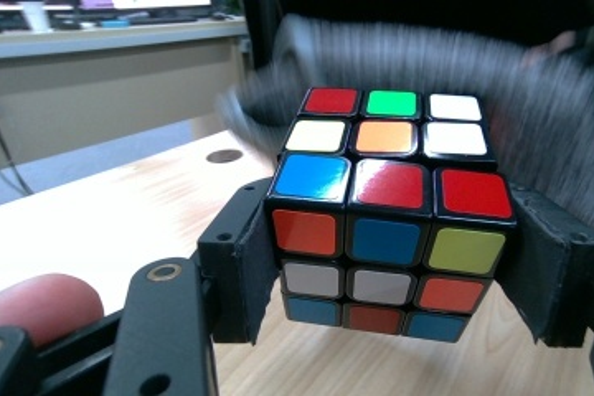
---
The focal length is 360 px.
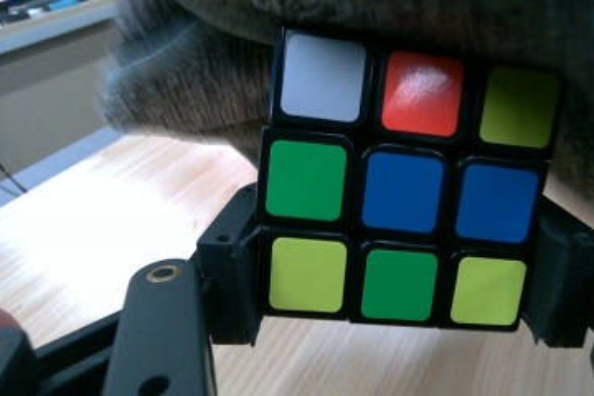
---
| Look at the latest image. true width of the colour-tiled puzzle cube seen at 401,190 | 2.4 inches. |
